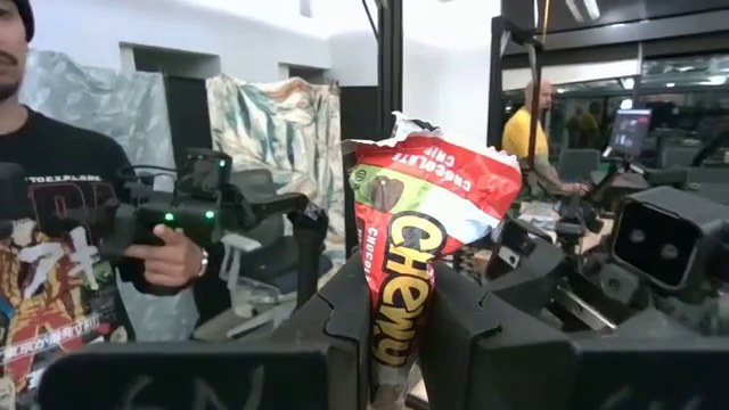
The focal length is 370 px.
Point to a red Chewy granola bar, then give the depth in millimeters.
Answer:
[416, 228], 79 millimeters

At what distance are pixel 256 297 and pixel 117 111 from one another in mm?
1378

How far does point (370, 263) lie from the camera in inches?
3.13

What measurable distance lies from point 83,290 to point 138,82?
1819 mm

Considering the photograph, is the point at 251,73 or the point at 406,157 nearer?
the point at 406,157

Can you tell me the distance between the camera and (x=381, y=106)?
66.4cm

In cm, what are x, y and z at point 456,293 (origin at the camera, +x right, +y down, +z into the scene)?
(1.9, 1.9, 7.6)

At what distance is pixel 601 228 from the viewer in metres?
1.697

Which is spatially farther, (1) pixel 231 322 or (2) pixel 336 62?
(2) pixel 336 62

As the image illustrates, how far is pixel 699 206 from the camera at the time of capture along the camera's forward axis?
0.663 ft

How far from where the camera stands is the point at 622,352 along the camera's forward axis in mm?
35

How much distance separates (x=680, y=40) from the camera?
4.227m

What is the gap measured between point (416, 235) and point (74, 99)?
2.213m

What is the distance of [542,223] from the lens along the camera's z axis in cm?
204.8

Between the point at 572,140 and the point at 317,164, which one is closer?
the point at 317,164

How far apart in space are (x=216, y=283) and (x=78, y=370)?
110.78 inches

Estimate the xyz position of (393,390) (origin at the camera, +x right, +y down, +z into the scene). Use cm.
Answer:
(0.8, 4.5, 8.9)

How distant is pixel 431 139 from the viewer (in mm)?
83
